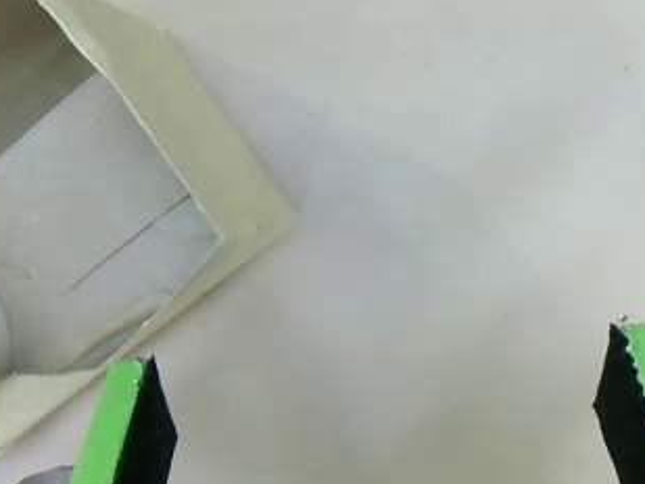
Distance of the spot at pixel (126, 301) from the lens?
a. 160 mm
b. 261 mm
b
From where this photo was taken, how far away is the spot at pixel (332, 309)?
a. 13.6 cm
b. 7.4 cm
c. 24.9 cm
c
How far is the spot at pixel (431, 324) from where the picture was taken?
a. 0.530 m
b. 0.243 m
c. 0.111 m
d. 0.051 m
b
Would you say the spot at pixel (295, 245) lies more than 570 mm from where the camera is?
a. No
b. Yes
a
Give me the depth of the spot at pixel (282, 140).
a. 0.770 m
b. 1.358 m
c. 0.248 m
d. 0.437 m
c
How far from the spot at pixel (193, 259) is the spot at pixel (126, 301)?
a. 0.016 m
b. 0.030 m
b
